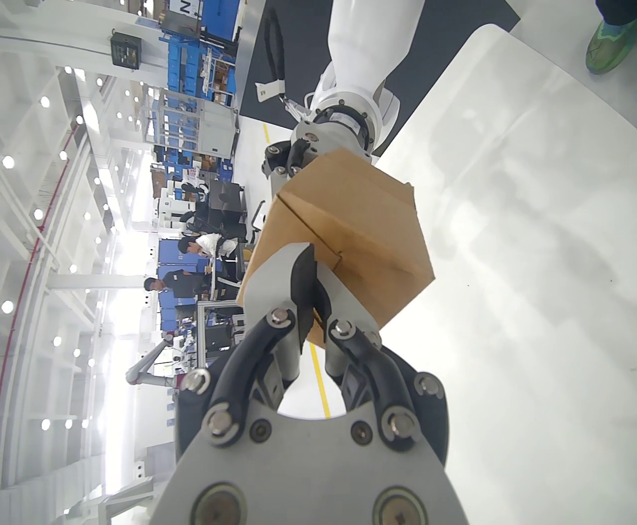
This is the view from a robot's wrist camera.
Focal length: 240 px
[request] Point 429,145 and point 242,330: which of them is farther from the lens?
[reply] point 242,330
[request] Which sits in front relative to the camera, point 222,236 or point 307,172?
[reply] point 307,172
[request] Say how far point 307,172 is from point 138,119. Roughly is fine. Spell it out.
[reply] seven hundred eighty-three centimetres
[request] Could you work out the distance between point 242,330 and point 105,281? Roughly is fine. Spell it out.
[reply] four hundred thirty-nine centimetres
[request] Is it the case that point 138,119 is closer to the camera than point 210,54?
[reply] no
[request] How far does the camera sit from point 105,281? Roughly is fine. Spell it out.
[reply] five hundred nineteen centimetres
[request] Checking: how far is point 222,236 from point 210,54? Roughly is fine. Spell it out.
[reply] four hundred thirty-seven centimetres
